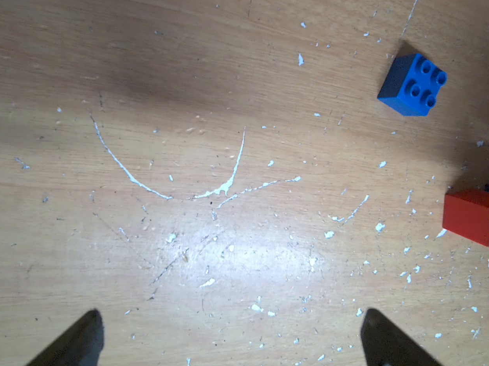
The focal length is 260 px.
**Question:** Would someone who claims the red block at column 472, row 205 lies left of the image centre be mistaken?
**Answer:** yes

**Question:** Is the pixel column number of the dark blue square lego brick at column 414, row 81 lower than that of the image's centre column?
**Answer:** no

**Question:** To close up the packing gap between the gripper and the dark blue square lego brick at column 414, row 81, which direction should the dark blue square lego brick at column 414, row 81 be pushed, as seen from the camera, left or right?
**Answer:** left

